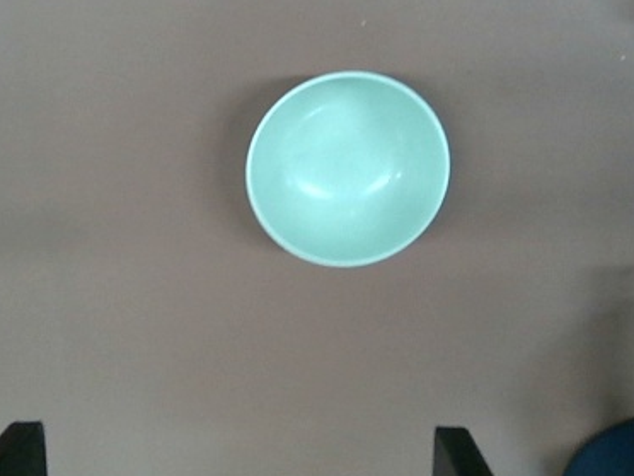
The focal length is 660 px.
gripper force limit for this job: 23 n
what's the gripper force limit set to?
the gripper force limit is 23 n.
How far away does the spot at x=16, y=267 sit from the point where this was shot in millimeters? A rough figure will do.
507 mm
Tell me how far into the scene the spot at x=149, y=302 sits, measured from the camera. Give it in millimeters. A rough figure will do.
529 mm
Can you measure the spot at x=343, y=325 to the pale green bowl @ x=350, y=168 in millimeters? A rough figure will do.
138 mm
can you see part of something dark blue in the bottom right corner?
yes, part of it
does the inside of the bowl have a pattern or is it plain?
it's plain and glossy, with a few shiny reflections.
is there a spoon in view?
no, there's no spoon in view.
